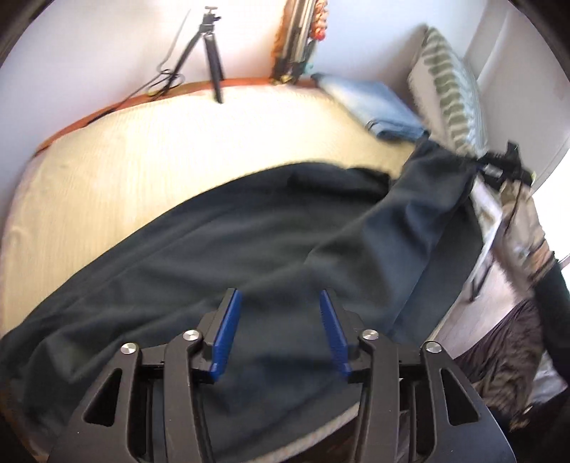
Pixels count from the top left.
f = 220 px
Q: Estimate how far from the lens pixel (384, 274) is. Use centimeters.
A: Approx. 17.3 centimeters.
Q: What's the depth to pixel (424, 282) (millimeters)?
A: Approx. 210 millimeters.
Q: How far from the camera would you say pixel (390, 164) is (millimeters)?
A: Approx. 339 millimeters.
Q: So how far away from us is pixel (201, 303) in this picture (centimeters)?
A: Approx. 15.9 centimeters.
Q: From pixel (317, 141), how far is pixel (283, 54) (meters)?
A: Approx. 0.294 meters.
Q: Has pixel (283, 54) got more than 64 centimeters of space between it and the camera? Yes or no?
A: No.
